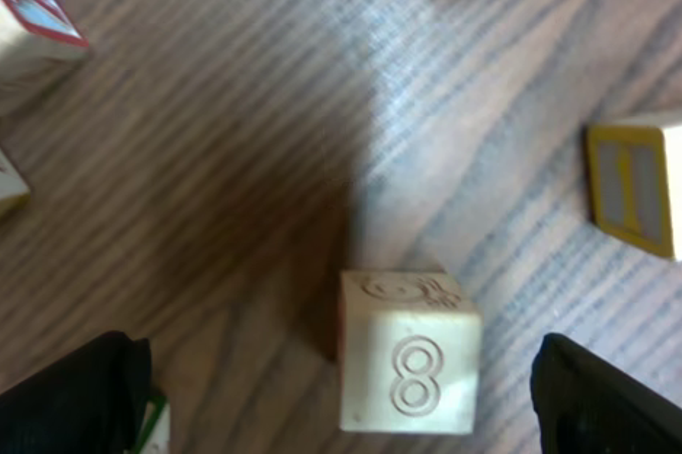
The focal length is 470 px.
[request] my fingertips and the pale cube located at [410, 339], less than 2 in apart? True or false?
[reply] True
